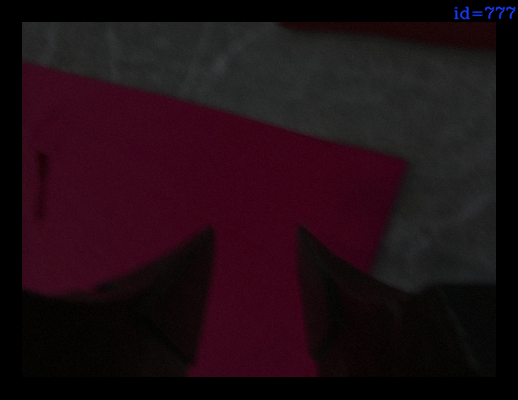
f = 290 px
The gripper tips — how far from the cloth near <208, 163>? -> 5.1 inches
